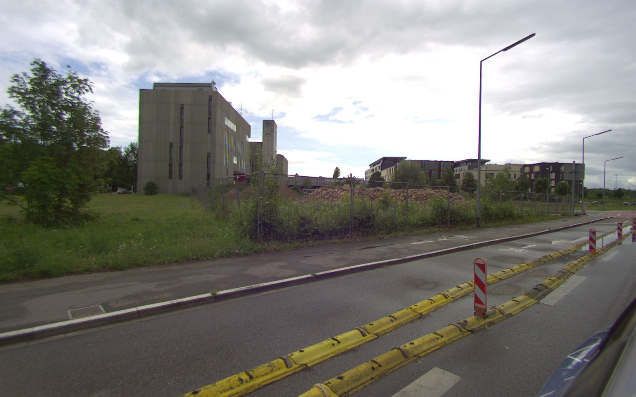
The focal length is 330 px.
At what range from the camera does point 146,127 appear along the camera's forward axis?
74.8 m

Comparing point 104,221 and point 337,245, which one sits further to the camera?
point 104,221

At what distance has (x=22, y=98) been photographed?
985 centimetres

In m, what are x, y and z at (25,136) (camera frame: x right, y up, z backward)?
(-9.66, 1.87, -11.01)

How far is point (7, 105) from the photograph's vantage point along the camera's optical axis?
384 inches

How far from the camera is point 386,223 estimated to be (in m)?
12.6

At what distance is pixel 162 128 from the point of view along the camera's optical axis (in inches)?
2942

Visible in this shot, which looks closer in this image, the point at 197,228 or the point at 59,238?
the point at 59,238

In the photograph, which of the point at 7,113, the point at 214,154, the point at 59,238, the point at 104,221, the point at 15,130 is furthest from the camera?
the point at 214,154

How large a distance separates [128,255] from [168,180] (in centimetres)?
7426

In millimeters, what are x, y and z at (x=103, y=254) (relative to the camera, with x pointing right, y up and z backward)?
(-4168, -1142, -6530)

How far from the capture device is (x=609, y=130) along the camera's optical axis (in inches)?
1366

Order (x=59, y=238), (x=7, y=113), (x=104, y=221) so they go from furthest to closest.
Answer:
1. (x=104, y=221)
2. (x=7, y=113)
3. (x=59, y=238)

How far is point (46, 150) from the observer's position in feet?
34.0

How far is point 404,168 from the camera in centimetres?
6508

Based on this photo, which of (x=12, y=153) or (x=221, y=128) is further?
(x=221, y=128)

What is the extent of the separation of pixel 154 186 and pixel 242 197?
2705 inches

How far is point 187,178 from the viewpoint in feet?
245

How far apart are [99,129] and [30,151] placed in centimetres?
204

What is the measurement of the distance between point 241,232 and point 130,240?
280 cm

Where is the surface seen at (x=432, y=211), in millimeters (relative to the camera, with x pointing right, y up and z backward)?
(5619, -761, -15558)

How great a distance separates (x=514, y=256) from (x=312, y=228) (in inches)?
225

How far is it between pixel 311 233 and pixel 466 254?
452 centimetres
